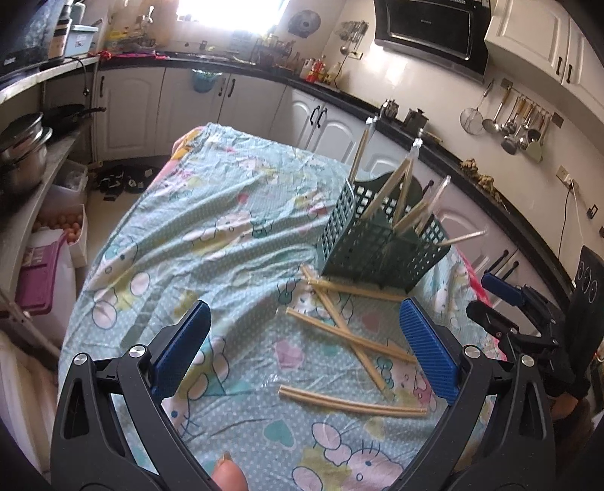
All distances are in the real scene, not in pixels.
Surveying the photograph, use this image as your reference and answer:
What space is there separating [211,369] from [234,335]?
0.141ft

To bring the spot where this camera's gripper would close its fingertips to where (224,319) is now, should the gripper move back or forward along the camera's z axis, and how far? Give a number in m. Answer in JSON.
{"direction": "forward", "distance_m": 0.086}

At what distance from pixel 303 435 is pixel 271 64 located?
2114 mm

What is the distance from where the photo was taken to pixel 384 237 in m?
0.28

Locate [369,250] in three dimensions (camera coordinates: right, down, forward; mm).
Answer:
(90, 14, 301)

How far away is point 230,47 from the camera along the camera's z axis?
1.29m

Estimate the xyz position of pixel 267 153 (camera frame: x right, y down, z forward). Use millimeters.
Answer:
(-87, -223, 565)

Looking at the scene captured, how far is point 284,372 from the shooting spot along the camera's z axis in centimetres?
20.4

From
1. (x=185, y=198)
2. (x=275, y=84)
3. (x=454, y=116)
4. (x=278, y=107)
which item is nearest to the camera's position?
(x=185, y=198)

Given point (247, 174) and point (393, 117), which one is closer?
point (247, 174)

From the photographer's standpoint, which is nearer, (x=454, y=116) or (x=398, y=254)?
(x=398, y=254)

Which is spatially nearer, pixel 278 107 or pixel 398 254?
pixel 398 254

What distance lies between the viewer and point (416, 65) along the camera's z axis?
3.615 ft

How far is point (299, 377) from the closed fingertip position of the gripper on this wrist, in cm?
12.7

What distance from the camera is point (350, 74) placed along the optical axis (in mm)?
1541

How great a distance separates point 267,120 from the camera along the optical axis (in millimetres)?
1487

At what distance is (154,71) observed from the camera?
2.686ft

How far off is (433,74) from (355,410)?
170.8cm

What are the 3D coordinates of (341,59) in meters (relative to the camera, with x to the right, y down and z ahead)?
(0.344, -1.570, 1.544)

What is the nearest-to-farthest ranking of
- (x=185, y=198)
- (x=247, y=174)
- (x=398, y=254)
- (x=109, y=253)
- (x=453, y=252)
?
(x=109, y=253), (x=398, y=254), (x=185, y=198), (x=247, y=174), (x=453, y=252)

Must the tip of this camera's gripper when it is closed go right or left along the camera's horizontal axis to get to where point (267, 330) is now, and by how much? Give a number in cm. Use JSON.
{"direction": "left", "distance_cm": 3.6}

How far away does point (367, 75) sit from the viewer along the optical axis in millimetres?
1427

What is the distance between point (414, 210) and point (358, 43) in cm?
203.1

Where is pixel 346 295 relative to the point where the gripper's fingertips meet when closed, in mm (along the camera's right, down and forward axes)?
(61, 41, 179)

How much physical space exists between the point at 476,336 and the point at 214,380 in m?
0.46

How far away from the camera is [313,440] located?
0.513 feet

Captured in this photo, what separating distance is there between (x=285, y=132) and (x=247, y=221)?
1298mm
